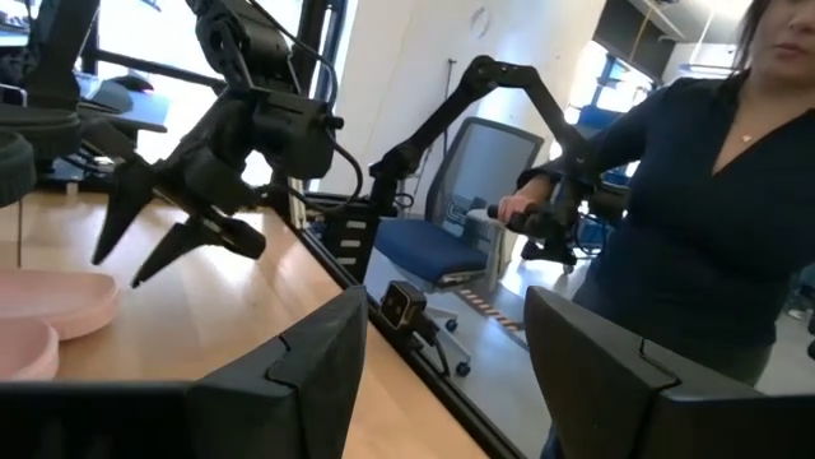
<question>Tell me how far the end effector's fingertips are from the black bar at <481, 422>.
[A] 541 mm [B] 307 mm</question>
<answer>B</answer>
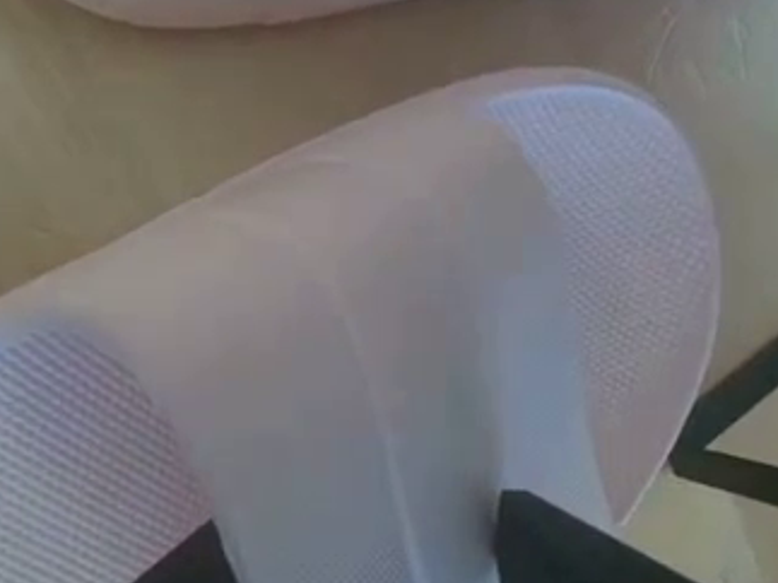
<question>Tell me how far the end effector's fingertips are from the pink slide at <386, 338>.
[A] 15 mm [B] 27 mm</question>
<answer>B</answer>
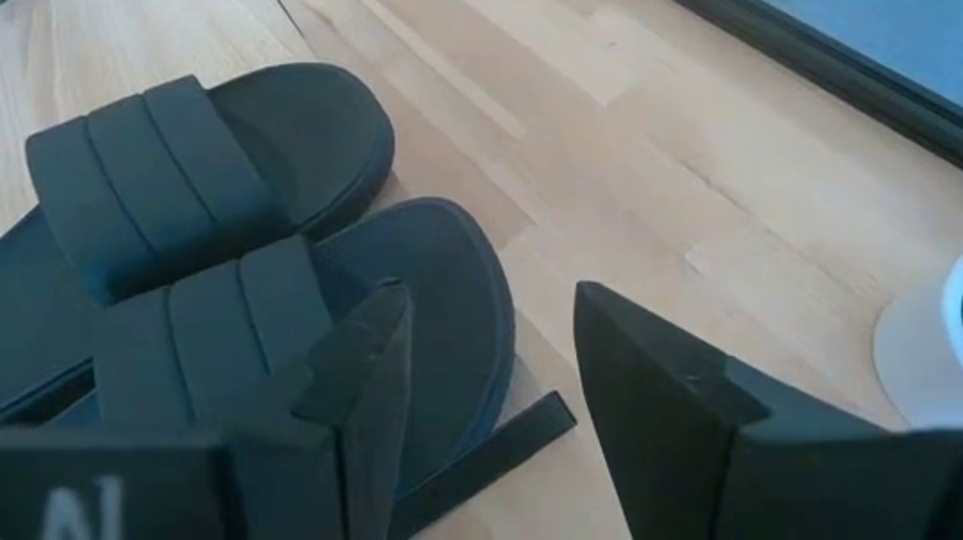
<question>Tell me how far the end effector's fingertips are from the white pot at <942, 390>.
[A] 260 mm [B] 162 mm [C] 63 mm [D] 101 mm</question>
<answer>A</answer>
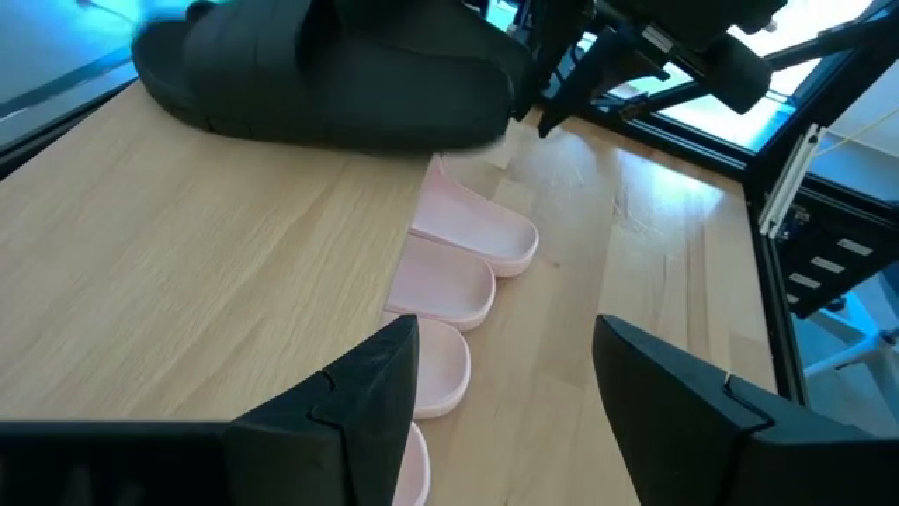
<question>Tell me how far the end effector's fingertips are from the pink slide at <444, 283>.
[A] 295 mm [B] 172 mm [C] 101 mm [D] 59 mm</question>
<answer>A</answer>
